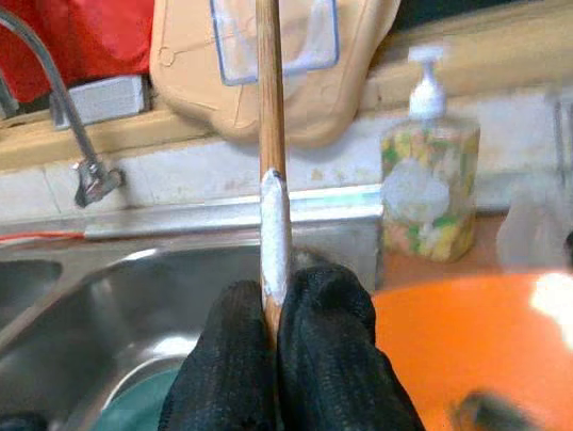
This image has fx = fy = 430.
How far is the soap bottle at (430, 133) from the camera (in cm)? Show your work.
True size ≈ 18.0 cm
Edge pixels: (424, 258), (435, 47)
Apparent size = √((435 - 424)² + (258 - 47)²) = 211 px
Depth = focal length × true size / apparent size = 430 × 18.0 / 211 = 36.7 cm
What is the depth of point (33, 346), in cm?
48.7
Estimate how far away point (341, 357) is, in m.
0.07
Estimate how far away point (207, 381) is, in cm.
6.4
